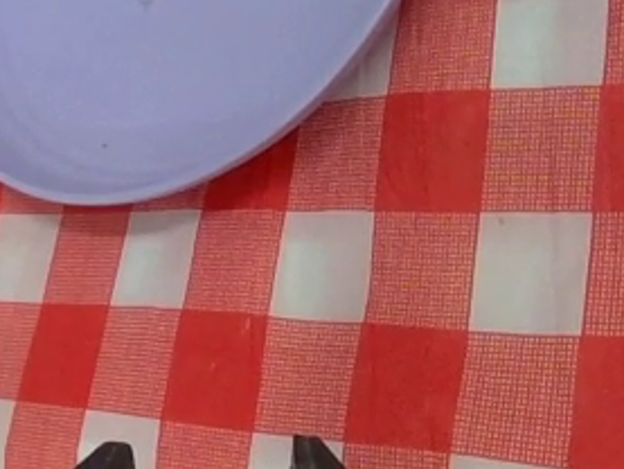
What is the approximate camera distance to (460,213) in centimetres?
24.1

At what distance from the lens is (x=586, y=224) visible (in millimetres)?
228

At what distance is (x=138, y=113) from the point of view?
0.292 m

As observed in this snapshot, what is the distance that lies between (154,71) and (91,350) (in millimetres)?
93

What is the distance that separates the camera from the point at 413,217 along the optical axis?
0.245 m

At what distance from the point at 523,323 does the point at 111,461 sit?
0.427ft

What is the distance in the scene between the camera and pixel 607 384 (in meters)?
0.213

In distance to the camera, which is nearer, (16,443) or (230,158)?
(230,158)

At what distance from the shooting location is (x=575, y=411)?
0.698 ft

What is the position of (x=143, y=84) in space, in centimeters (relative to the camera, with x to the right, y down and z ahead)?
(-5.5, -4.8, 29.5)

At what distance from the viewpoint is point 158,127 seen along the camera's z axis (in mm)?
287

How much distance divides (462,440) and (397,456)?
1.7 centimetres

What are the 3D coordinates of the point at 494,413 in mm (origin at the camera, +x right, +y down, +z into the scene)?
(45, 44, 220)

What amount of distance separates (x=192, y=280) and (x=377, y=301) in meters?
0.058

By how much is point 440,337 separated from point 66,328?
0.120 meters

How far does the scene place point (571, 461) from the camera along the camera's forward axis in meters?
0.208

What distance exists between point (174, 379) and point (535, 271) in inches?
4.12

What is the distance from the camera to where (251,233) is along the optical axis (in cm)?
26.1

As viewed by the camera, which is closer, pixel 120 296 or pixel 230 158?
pixel 230 158

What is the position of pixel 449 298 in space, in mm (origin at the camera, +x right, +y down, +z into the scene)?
(35, 17, 236)
